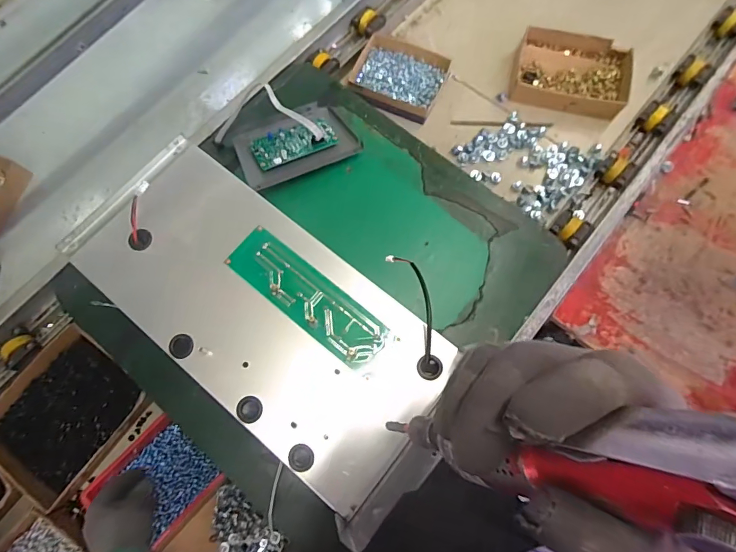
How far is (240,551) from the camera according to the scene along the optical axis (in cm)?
60.3

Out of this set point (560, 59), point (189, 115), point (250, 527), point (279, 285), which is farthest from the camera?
point (560, 59)

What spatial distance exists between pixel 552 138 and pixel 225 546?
91.0 cm

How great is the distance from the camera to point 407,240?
69.4 centimetres

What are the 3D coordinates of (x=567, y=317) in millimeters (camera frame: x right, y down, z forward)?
(307, 64, 682)

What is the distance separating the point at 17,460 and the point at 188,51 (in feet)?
2.504

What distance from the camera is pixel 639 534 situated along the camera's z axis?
5.68 inches

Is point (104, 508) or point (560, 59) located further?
point (560, 59)

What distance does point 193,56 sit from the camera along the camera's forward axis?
799mm

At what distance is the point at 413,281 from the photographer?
0.682 meters

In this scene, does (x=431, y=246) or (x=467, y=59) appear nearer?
(x=431, y=246)

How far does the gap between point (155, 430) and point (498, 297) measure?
55.9 cm

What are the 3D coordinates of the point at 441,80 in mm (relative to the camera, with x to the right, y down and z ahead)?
(146, -397, 873)

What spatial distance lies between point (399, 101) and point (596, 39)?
43.5 cm

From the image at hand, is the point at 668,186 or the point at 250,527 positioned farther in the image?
the point at 668,186

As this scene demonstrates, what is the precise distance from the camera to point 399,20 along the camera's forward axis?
0.946 metres

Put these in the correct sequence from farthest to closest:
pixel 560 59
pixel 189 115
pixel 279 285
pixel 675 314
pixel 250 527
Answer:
pixel 560 59 > pixel 189 115 > pixel 675 314 > pixel 250 527 > pixel 279 285

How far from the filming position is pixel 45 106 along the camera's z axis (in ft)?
2.228

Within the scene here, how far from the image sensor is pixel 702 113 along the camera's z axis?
0.812m

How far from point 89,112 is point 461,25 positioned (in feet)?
2.584

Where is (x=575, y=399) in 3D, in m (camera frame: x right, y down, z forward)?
(0.068, 0.041, 0.145)

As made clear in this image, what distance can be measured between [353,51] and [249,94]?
0.836 feet

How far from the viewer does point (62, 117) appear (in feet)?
2.329
